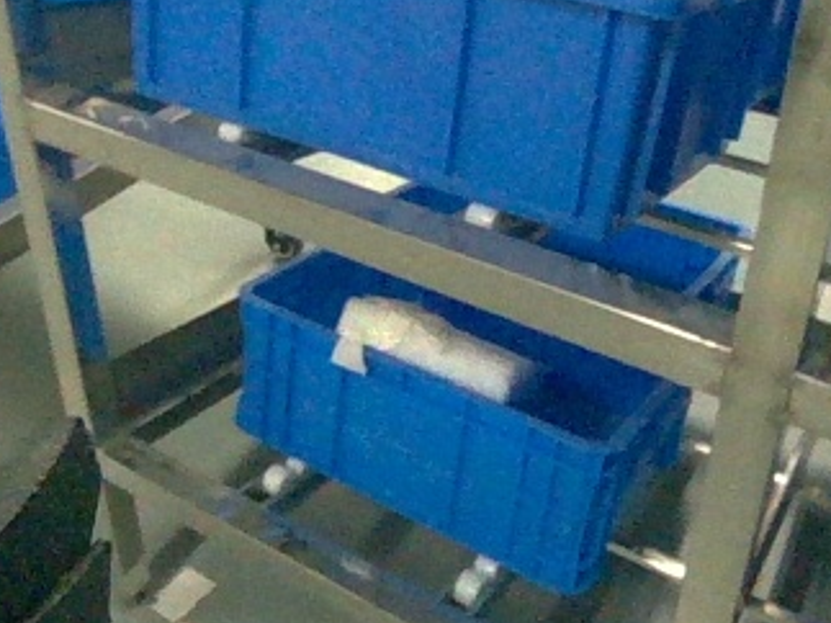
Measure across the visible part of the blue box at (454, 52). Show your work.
True span: about 54.1 cm
Edges: (134, 7), (755, 96)
Span in pixels = sqrt((755 - 134)^2 + (96 - 7)^2) = 627 px
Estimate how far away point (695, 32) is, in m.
0.711
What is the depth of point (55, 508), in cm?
8.7
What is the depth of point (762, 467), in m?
0.636
